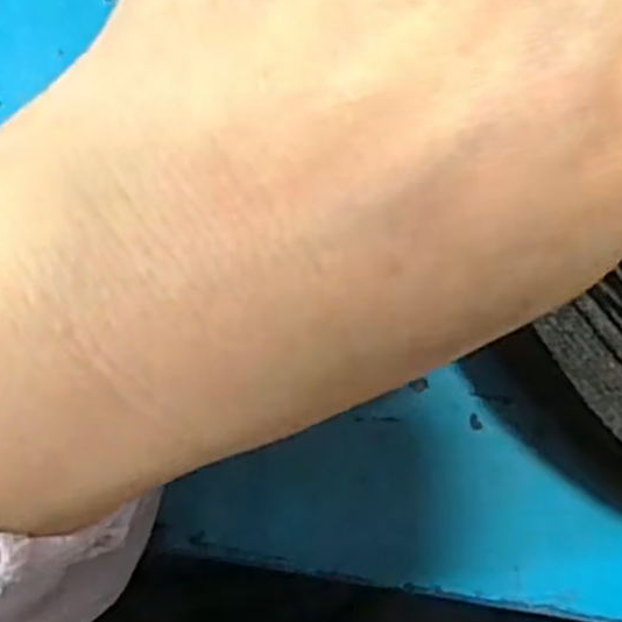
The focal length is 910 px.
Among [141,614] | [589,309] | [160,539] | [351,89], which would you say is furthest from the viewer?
[141,614]

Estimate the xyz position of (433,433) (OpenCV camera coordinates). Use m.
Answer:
(0.029, 0.029, 0.221)

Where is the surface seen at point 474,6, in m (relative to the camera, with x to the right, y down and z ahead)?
(0.018, -0.034, 0.100)

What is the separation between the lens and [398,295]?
0.362 ft

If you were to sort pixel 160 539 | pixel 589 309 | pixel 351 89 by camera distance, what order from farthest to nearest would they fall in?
pixel 160 539 > pixel 589 309 > pixel 351 89

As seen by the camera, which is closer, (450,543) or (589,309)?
(589,309)

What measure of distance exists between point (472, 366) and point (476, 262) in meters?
0.116

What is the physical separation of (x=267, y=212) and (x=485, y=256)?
0.087 feet

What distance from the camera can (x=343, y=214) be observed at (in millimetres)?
106

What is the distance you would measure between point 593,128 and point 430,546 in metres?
0.143

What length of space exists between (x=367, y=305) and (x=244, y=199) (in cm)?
2.0

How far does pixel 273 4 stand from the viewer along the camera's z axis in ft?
0.354

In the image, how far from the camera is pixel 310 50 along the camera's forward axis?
4.17 inches

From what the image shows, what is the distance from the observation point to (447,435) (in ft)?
0.726

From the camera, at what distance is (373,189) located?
0.105m

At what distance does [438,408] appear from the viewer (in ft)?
0.725

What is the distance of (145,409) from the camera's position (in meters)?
0.114

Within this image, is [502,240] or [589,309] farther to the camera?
[589,309]

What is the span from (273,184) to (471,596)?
0.149m

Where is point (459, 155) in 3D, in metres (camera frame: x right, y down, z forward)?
(0.017, -0.018, 0.103)

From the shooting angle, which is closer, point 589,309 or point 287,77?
point 287,77

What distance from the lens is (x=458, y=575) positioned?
22.2cm

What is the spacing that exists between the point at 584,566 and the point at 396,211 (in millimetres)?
148
